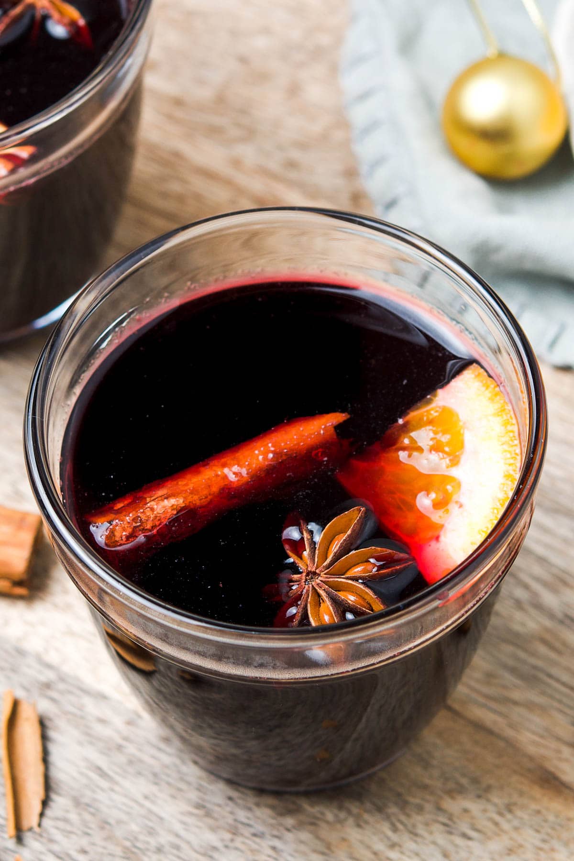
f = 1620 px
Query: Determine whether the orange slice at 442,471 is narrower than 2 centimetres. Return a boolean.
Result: false
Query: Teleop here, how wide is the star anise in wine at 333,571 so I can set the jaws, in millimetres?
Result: The star anise in wine at 333,571: about 22 millimetres.
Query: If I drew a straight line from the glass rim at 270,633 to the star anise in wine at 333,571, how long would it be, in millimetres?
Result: Approximately 25 millimetres.
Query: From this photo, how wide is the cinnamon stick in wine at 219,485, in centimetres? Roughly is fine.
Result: Maybe 1 centimetre.
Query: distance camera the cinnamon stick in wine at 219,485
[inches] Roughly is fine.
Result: It's roughly 11 inches from the lens.
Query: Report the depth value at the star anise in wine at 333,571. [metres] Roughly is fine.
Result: It's 0.27 metres away.
